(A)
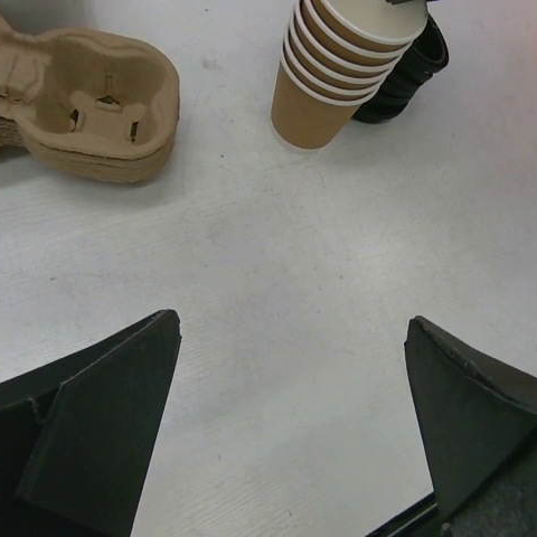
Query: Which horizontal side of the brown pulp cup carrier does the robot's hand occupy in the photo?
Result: right
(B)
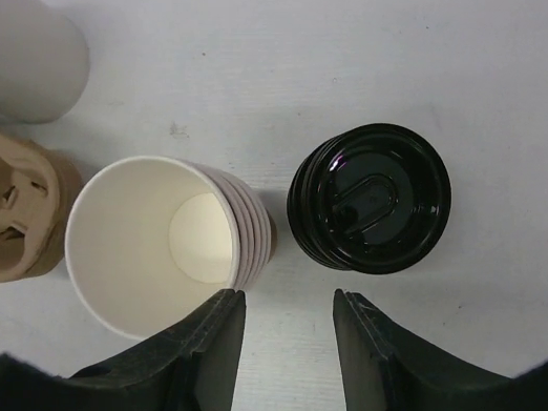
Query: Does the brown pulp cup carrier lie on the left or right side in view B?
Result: left
